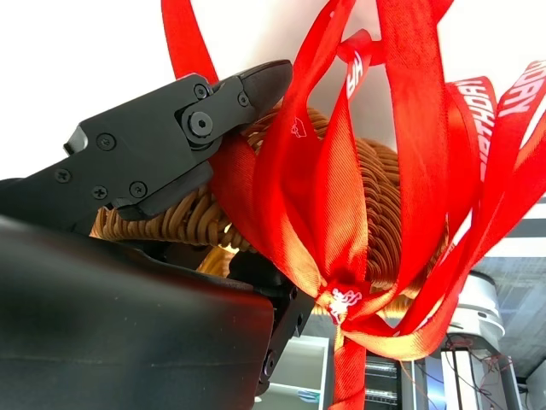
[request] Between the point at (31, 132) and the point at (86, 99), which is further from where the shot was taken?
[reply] The point at (31, 132).
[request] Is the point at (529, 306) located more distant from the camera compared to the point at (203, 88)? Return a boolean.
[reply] True
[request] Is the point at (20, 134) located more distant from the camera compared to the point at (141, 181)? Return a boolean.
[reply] True
